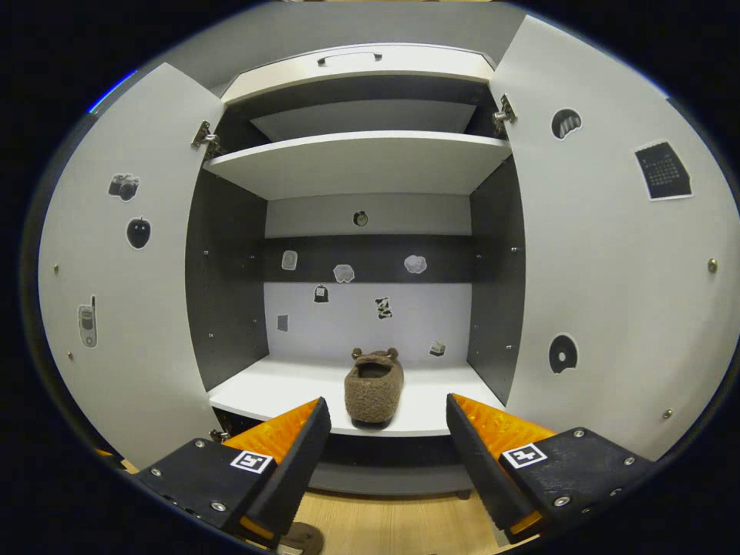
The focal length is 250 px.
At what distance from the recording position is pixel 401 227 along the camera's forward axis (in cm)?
57.0

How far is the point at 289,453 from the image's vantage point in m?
0.081

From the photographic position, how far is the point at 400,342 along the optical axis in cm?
57.6

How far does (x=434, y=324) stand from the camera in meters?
0.567

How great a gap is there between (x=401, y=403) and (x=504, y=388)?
17.6 centimetres

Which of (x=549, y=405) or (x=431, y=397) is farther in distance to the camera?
(x=431, y=397)

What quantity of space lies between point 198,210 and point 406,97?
1.534 ft

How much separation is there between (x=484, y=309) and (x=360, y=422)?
33.8cm

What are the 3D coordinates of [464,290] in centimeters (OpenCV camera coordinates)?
(22.4, 3.6, 55.6)

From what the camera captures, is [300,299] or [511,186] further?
[300,299]

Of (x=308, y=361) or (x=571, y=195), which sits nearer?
(x=571, y=195)

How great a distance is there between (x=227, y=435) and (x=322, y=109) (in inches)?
30.73

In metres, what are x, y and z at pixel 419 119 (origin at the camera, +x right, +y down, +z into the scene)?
(0.111, -0.428, 0.467)

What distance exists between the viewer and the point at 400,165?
40.6 cm

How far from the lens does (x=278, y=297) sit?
603 millimetres

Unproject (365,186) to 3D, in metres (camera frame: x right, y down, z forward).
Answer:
(-0.012, -0.234, 0.522)

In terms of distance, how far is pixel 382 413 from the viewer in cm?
28.4

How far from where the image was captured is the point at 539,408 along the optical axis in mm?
183

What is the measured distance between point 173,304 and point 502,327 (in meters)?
0.520

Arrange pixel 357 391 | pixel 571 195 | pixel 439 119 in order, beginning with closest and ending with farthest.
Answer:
pixel 571 195 → pixel 357 391 → pixel 439 119

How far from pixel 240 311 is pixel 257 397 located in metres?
0.222

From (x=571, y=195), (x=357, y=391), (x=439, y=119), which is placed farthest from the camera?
(x=439, y=119)

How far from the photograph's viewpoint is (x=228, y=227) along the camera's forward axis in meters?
0.438
